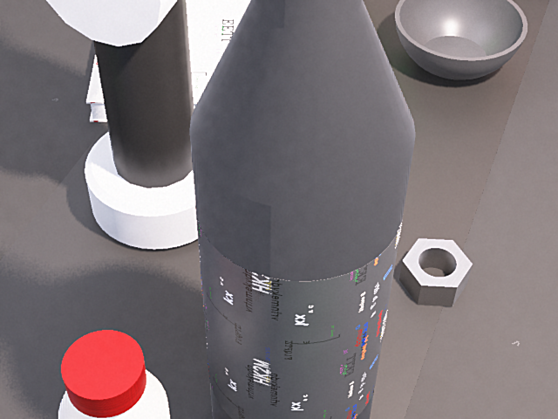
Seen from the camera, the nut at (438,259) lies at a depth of 0.506 meters.
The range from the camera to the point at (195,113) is 0.310 meters.
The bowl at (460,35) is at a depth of 0.646 meters.
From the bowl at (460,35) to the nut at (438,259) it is 0.208 meters.
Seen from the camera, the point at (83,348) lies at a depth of 0.346 meters.
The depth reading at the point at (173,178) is 0.501 meters.
